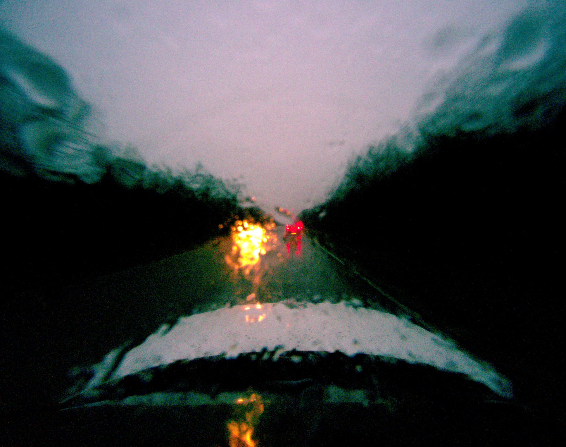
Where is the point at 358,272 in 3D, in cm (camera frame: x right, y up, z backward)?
(216, -150, -637)

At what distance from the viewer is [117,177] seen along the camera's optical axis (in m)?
12.9

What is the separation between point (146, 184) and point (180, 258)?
1356 centimetres

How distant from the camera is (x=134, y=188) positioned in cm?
1401

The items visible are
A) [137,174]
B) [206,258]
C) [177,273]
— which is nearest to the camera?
[177,273]

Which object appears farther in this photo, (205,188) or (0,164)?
(205,188)

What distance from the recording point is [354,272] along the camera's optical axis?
652 centimetres

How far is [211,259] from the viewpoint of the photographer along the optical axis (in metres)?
9.35

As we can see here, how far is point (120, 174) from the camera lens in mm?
13264

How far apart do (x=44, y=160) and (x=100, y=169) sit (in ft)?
19.5

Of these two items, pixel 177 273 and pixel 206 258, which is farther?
pixel 206 258

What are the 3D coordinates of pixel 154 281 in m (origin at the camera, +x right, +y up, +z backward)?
(-3.64, -1.61, -5.84)

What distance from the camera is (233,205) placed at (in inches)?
1558

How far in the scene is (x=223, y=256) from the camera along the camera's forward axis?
10037 mm

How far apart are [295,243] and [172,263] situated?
1482 cm

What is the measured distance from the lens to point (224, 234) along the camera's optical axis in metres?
28.7

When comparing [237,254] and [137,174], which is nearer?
[237,254]

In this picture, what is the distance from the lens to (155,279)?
597cm

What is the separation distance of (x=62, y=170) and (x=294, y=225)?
17.1m

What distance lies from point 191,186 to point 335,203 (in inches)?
767

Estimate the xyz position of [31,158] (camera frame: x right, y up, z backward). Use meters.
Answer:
(-12.05, 2.96, -9.98)

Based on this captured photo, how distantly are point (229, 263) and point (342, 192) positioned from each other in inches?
938

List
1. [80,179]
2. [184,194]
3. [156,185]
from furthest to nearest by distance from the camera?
[184,194] → [156,185] → [80,179]
